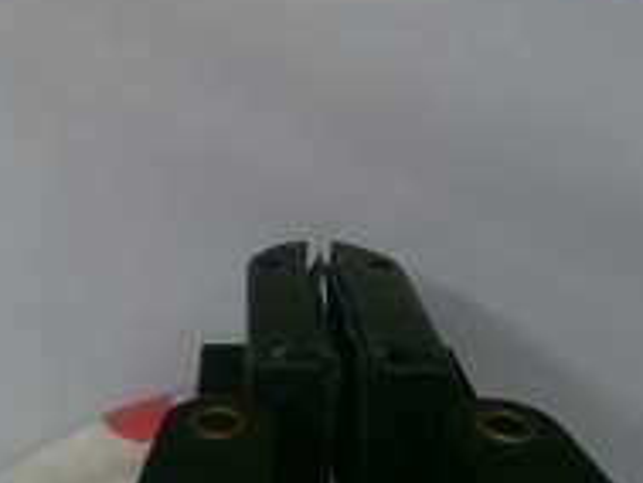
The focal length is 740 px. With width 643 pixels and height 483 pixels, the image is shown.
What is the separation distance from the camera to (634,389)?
0.126 metres

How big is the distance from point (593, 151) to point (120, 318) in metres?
0.095

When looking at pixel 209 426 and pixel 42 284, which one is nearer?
pixel 209 426

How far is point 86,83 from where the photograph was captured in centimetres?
15.7

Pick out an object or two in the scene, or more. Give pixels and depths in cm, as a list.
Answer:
- cloth [110, 471]: 9.6 cm

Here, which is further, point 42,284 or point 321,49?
point 321,49

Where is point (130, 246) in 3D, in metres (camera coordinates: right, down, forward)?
(-0.037, 0.001, 0.138)

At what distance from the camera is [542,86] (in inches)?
6.13

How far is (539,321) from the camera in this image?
0.131m

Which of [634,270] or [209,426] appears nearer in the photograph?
[209,426]

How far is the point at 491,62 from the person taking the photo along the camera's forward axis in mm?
159

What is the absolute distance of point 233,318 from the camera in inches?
5.15

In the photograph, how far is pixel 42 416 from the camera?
12.2 cm

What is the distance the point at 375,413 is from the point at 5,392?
3.08 inches

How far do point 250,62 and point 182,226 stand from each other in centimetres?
4.2

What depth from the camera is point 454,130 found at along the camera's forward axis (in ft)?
0.494

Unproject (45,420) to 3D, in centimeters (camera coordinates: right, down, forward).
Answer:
(-4.7, 3.1, 12.2)

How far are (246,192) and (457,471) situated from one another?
0.284ft
